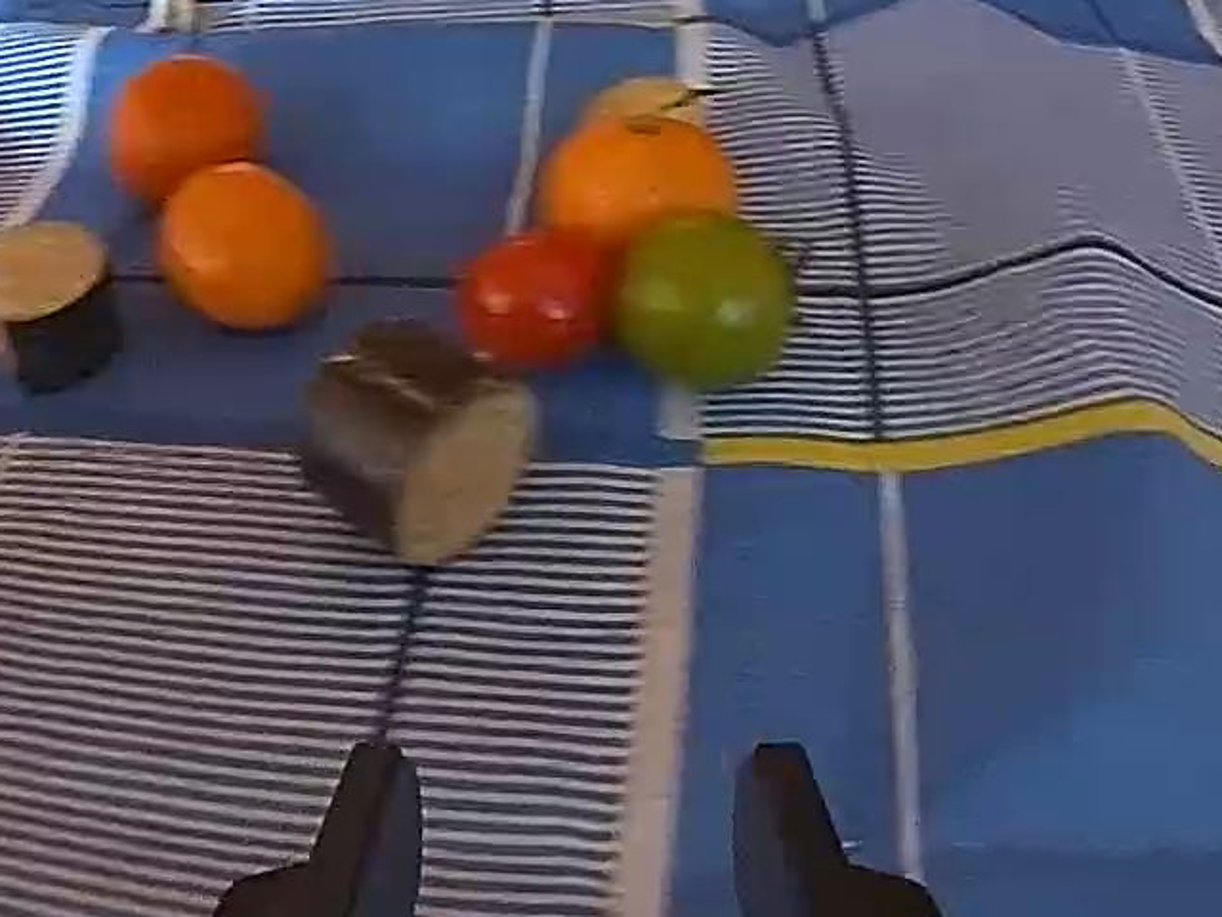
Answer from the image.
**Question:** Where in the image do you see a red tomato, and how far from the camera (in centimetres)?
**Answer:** (x=531, y=300), 22.2cm

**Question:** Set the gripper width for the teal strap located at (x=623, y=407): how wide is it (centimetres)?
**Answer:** not in frame

